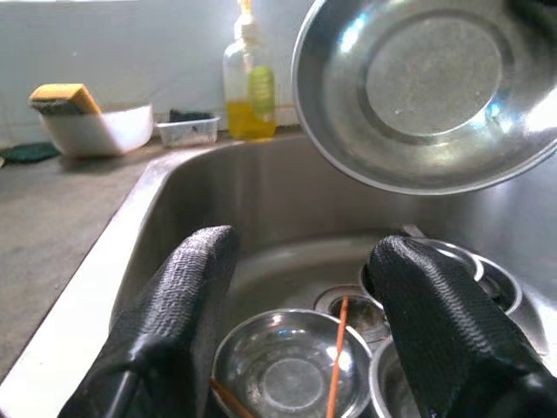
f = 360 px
From the viewpoint of this photo, the thin orange stick at pixel column 338, row 349 is 37.9 centimeters away.
The camera sees the spot at column 124, row 141 at a depth of 45.4 centimeters.
From where the picture was taken, the spot at column 487, row 330 is about 6.0 centimeters away.
